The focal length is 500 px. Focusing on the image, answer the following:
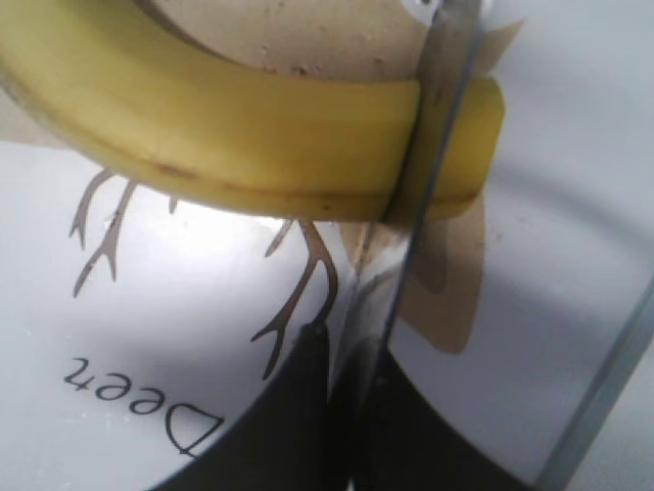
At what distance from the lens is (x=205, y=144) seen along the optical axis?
9.4cm

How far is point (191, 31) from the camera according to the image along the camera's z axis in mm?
120

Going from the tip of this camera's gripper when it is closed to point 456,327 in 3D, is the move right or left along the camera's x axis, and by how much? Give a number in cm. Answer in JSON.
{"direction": "right", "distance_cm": 3.2}

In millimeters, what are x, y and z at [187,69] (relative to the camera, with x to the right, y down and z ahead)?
(-27, -30, 95)

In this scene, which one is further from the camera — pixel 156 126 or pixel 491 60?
pixel 491 60

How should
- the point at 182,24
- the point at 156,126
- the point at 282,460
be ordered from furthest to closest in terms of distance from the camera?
the point at 182,24
the point at 156,126
the point at 282,460

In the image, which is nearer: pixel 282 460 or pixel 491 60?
pixel 282 460

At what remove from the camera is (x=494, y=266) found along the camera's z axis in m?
0.135

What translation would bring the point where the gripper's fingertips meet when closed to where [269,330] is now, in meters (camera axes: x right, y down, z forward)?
(-0.018, -0.006, 0.014)

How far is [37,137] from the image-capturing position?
124 mm

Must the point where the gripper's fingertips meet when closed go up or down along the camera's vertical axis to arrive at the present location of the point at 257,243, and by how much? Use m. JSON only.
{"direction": "up", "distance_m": 0.029}

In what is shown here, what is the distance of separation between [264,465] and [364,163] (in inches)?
2.20

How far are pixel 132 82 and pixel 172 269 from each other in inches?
2.11

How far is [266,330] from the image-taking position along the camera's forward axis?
134 millimetres

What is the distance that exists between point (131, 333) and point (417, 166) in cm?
8.7

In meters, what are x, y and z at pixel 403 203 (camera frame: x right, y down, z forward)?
(0.015, -0.006, 0.102)

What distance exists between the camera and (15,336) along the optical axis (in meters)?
0.132

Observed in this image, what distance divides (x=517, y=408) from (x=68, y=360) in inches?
4.83

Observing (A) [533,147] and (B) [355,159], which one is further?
(A) [533,147]

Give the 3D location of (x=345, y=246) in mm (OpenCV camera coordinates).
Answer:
(4, 4, 131)

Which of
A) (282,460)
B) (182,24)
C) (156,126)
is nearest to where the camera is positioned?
(282,460)

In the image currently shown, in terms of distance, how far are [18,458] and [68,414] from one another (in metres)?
0.020

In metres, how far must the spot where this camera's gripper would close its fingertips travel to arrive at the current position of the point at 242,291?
0.032

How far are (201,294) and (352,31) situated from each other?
0.076 metres

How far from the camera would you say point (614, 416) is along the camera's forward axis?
0.482ft

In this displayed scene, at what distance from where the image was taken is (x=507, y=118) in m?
0.128

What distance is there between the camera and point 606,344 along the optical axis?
0.140m
